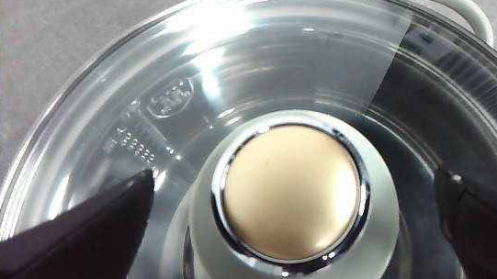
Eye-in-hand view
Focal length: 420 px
Along the approach direction, how far must the gripper still advance to reach the lid seen at (x=363, y=57)? Answer in centimeters. 11.0
Determine the left-right offset of the lid seen at (x=363, y=57) from the fingertips. Answer in centimeters. right by 3.8
Up or down, and how much, to bring the fingers in line with the lid seen at (x=363, y=57) in the wrist camera picture? Answer in centimeters. up by 1.1
